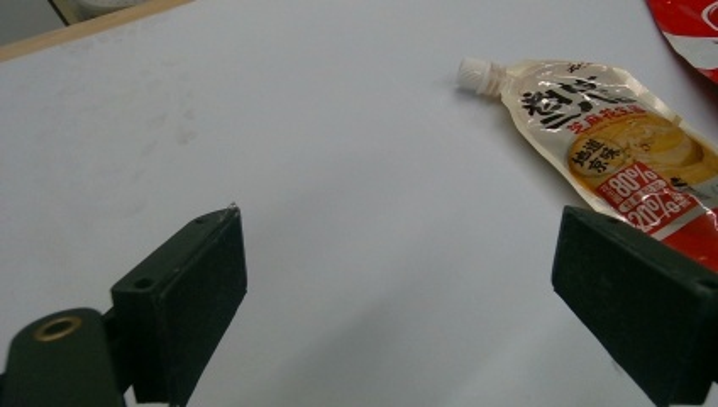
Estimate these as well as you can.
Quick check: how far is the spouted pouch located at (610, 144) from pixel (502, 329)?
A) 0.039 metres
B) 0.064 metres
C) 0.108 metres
C) 0.108 metres
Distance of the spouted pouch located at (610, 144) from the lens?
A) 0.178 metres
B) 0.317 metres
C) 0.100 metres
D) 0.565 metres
A) 0.178 metres
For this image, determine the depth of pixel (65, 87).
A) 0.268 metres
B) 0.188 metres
A) 0.268 metres
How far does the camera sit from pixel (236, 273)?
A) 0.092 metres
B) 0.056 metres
A) 0.092 metres
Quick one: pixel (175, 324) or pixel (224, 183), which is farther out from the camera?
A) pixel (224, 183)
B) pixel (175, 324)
A) pixel (224, 183)
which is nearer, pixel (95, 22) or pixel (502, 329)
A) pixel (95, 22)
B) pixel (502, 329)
B) pixel (502, 329)
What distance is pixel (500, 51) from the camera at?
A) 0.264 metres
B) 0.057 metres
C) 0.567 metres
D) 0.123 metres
A) 0.264 metres
